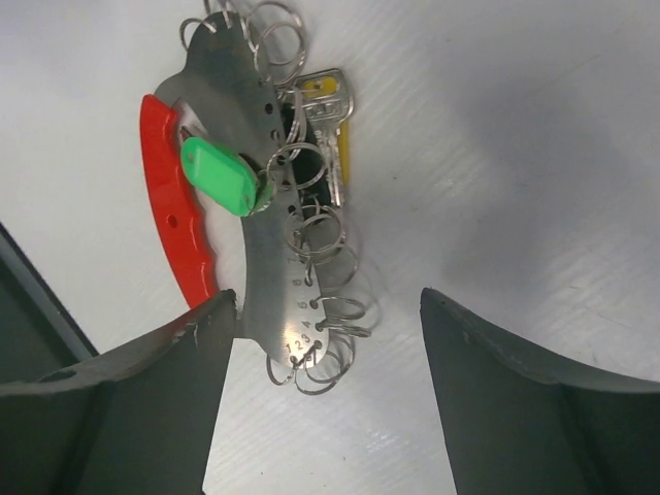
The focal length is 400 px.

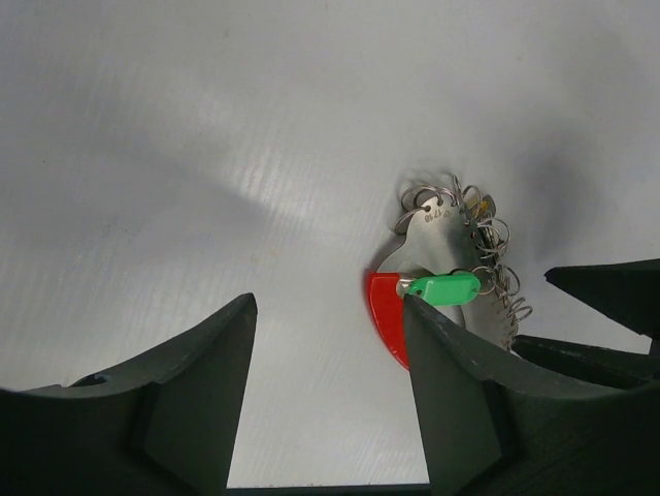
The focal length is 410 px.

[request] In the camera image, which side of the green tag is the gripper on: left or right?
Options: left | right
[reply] left
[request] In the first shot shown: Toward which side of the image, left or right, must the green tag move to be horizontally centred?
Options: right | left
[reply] right
